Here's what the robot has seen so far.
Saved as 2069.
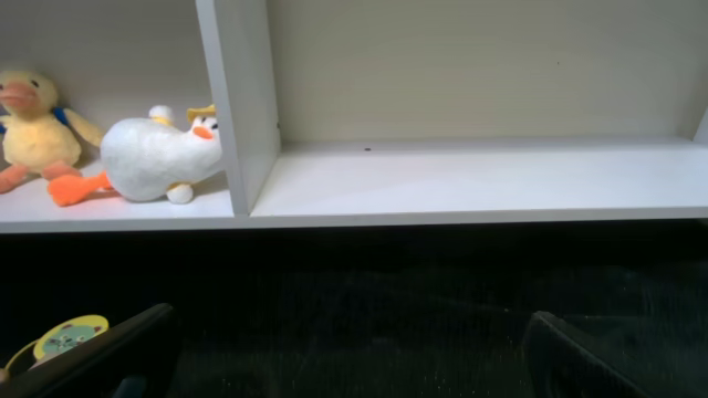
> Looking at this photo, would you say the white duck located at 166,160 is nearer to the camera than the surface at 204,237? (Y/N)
Y
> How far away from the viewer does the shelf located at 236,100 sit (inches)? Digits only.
11.5
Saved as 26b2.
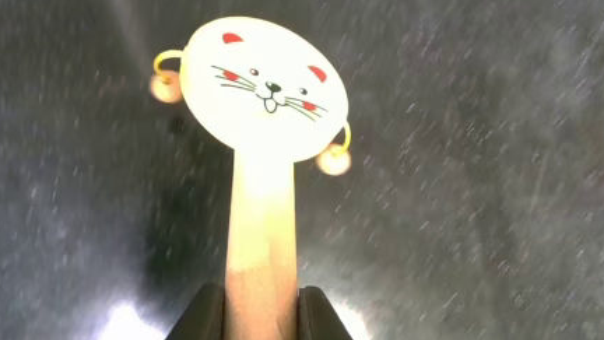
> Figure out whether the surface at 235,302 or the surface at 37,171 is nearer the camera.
surface at 235,302
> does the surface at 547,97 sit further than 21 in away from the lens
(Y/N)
N
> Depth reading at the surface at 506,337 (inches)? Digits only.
9.2
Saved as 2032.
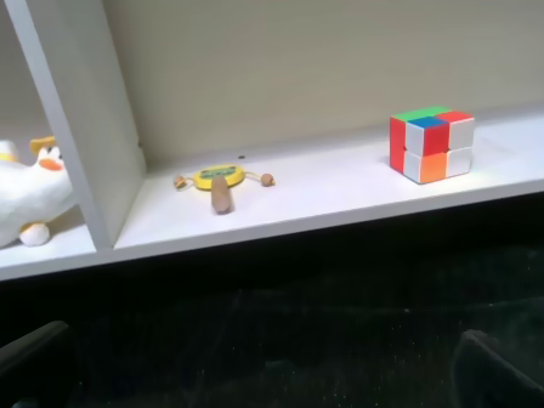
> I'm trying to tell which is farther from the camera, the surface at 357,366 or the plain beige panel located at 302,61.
plain beige panel located at 302,61
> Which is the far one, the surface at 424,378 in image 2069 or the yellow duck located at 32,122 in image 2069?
yellow duck located at 32,122 in image 2069
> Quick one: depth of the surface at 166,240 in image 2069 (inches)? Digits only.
17.2
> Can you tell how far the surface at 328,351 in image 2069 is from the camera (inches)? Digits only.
11.5
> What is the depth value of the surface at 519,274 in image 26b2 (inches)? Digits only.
9.4
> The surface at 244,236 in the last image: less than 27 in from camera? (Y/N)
Y
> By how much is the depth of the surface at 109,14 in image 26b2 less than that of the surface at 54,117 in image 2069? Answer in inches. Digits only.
8.1
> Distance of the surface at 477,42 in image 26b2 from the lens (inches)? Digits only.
9.7
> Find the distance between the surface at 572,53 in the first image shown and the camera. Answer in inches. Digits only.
17.1
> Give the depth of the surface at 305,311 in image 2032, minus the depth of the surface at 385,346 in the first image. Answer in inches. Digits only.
1.9
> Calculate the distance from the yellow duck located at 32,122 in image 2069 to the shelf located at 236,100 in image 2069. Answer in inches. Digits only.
10.1
